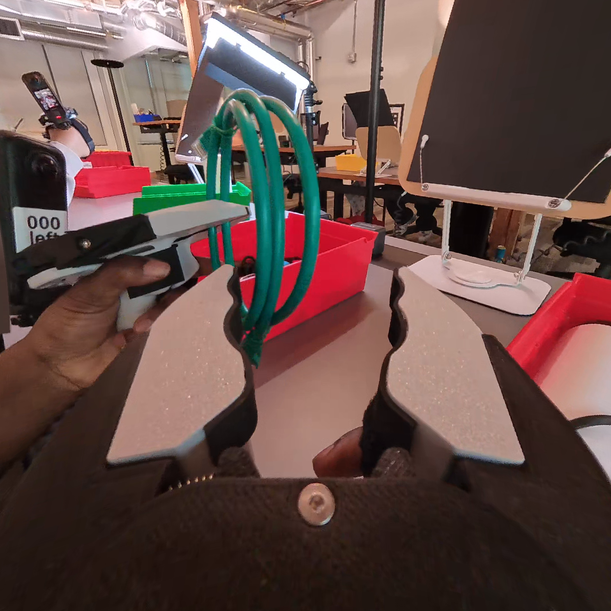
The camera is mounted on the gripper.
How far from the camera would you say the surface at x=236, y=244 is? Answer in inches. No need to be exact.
22
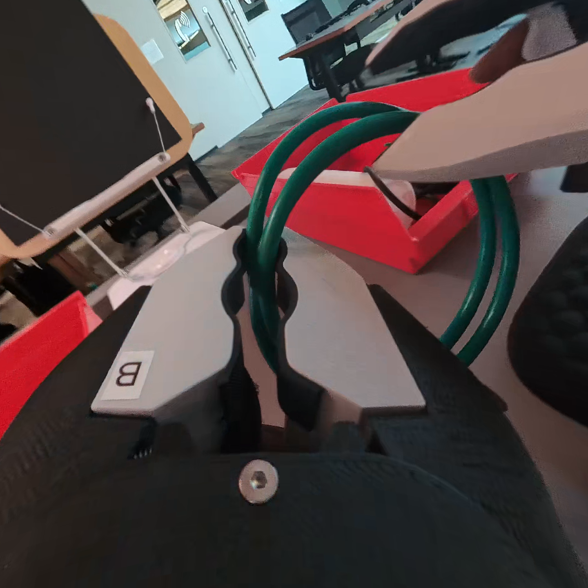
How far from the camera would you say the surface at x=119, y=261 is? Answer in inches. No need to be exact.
113
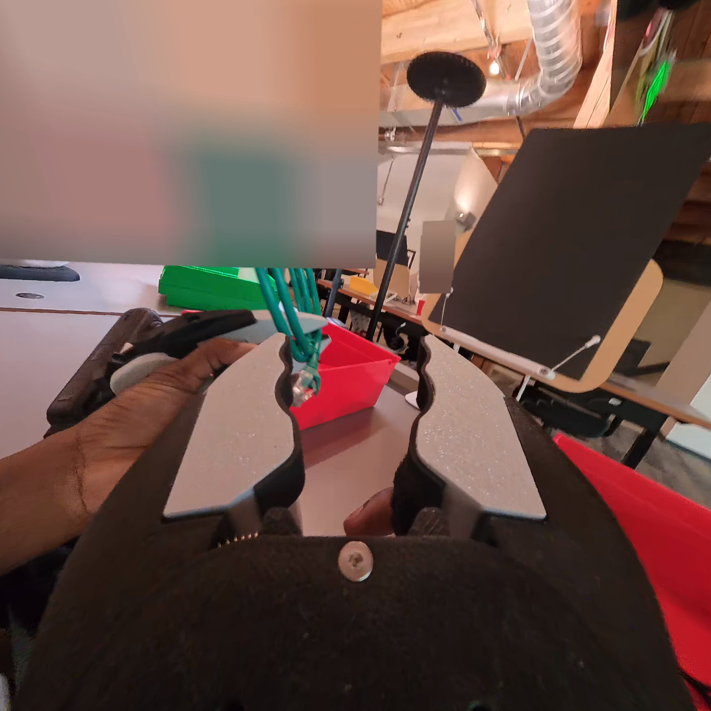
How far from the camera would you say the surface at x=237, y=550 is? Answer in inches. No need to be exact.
2
